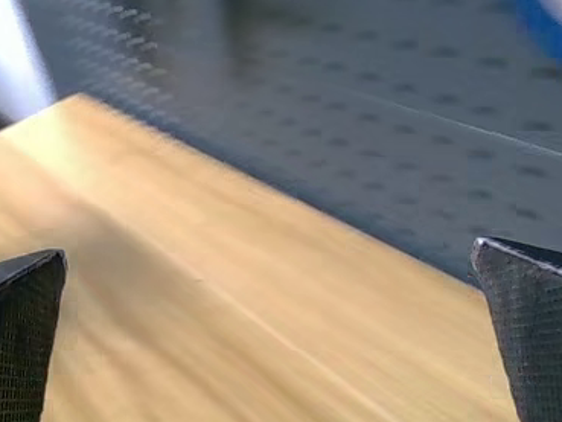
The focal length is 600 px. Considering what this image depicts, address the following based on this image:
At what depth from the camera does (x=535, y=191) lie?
1.002ft

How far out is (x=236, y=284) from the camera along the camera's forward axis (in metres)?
0.390

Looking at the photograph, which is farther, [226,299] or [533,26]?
[226,299]

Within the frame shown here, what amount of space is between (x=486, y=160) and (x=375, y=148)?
77 mm

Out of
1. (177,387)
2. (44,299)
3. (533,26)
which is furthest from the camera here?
(177,387)

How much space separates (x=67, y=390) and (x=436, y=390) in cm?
20.2

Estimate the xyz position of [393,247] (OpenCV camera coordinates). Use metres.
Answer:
(0.073, 0.024, 0.403)

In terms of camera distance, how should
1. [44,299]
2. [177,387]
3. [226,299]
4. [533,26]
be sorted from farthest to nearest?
[226,299] > [177,387] > [533,26] > [44,299]

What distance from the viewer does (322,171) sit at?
16.96 inches

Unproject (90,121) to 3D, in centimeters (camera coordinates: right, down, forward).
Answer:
(-20.1, -9.6, 61.9)

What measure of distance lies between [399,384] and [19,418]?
0.878ft

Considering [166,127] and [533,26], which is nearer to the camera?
[533,26]

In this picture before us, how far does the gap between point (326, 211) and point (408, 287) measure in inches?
3.95

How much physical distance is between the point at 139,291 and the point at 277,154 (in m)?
0.151

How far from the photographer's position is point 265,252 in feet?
1.351

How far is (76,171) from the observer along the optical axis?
1.766 ft

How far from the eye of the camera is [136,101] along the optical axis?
1.986 feet

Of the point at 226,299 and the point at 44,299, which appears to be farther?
the point at 226,299

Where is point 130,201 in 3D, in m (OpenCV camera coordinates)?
(-0.124, -0.008, 0.484)

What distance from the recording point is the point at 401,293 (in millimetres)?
368

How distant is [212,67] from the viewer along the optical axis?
468 millimetres

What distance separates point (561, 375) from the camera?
0.083 meters

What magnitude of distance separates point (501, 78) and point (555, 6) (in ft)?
0.179
